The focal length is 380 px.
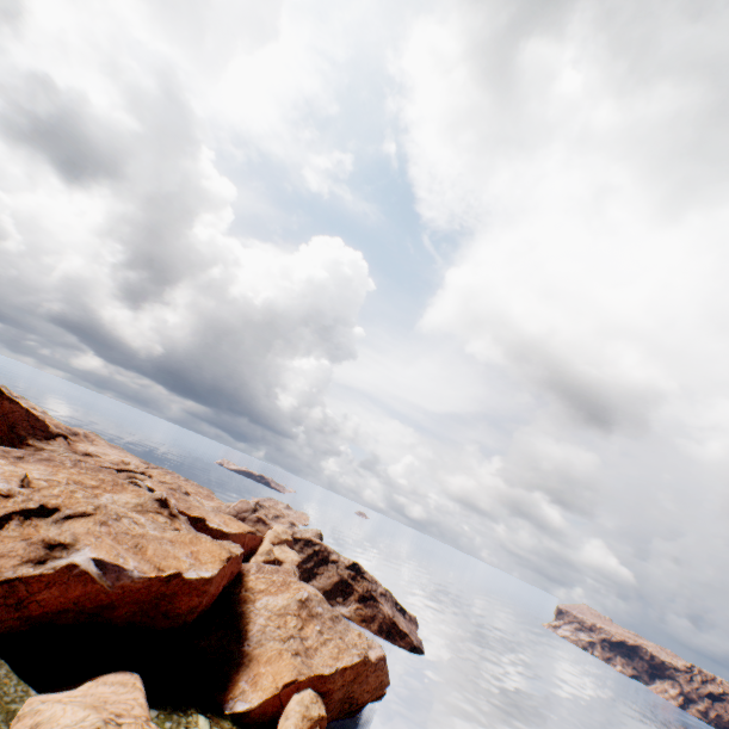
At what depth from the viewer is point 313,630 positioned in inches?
2079

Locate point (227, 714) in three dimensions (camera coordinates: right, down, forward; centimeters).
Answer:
(-1323, 3371, 3743)

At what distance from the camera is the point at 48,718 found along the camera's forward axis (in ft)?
74.8

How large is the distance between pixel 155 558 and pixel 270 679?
698 inches

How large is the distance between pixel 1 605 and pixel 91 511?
1447 centimetres

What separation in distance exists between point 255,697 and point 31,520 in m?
28.2

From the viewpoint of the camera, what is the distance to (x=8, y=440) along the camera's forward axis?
61724 mm

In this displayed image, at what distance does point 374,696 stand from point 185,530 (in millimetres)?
34291

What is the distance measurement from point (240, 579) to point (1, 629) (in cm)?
3844

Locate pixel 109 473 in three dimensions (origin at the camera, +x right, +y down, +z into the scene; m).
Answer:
(-41.51, 17.70, 62.64)

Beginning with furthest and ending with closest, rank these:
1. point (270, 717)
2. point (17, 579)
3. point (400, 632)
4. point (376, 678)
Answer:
point (400, 632)
point (376, 678)
point (270, 717)
point (17, 579)

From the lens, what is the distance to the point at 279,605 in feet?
186

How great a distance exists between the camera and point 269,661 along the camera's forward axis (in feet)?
143

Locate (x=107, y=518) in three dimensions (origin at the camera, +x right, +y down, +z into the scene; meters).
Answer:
(-28.40, 17.07, 42.74)

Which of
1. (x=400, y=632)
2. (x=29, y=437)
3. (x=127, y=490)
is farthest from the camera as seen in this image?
(x=400, y=632)

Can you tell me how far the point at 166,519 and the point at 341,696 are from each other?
108 ft

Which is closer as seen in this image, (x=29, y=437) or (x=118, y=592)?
(x=118, y=592)

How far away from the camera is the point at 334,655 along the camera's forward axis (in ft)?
158

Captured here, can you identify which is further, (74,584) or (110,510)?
(110,510)

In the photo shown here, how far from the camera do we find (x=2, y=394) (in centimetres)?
6240

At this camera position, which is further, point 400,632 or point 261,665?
point 400,632

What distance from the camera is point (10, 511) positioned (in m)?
35.9

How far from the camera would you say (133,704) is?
26.2 m
